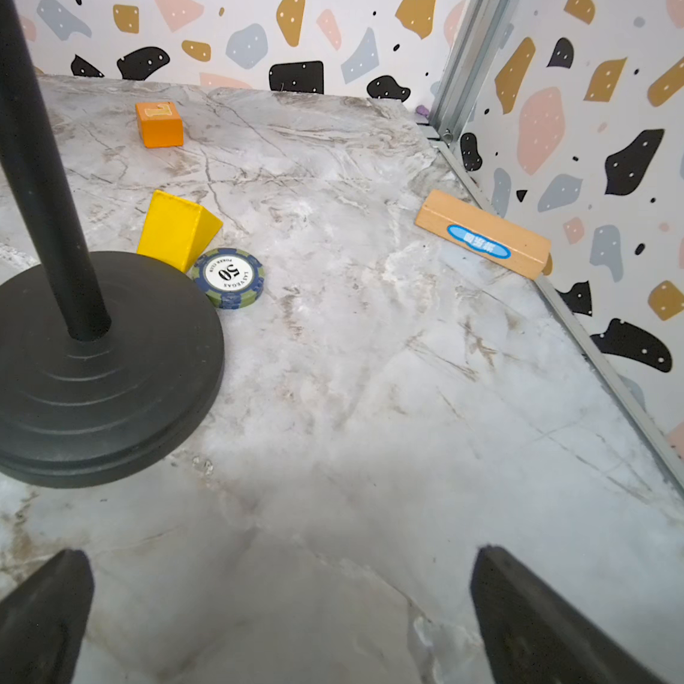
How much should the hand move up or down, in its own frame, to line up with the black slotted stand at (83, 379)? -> Up: 0.1 in.
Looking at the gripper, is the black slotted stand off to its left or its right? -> Left.
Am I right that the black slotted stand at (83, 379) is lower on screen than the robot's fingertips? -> No.
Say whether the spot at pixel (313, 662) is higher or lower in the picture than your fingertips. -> Lower.
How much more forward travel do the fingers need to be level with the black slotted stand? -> 2.9 in.
